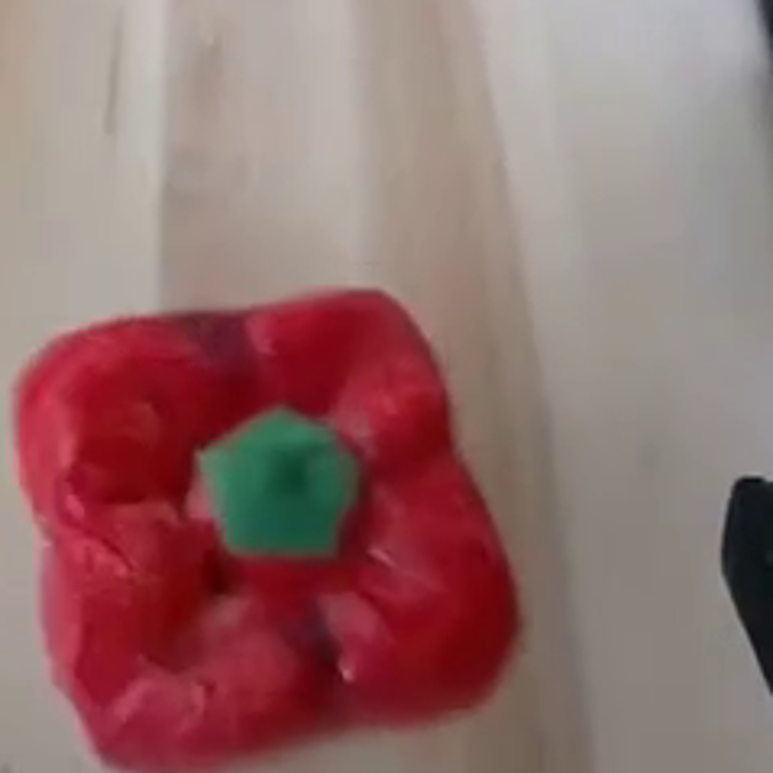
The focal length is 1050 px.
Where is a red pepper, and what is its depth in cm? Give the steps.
Pixel: (260, 525)
Edges: (46, 572), (469, 475)
Span in the image = sqrt((469 - 46)**2 + (572 - 475)**2) = 434 px
Real span ~ 5.8 cm
Distance from the camera = focal length * real span / span in the image = 1050 * 5.8 / 434 = 14.0 cm
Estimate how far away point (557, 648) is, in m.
0.194
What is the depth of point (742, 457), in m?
0.207
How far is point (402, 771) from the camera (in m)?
0.186
